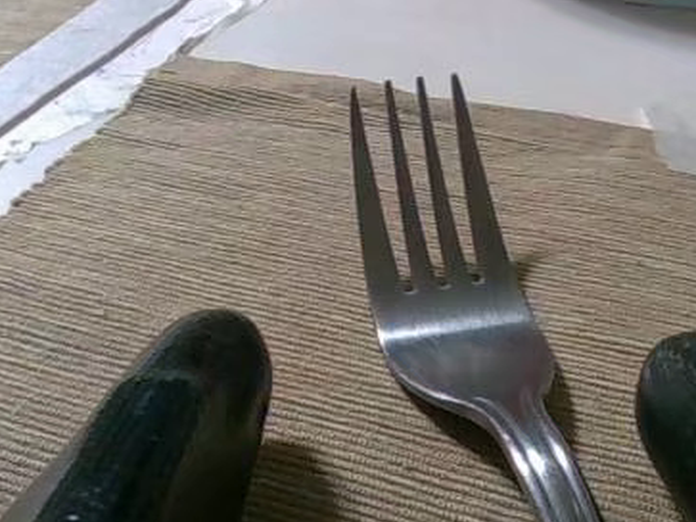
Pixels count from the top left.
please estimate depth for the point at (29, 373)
About 5 inches from the camera.

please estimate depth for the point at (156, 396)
About 3 inches from the camera.

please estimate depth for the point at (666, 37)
About 9 inches from the camera.

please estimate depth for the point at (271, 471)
About 4 inches from the camera.

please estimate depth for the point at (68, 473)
About 3 inches from the camera.

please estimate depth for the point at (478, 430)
About 4 inches from the camera.

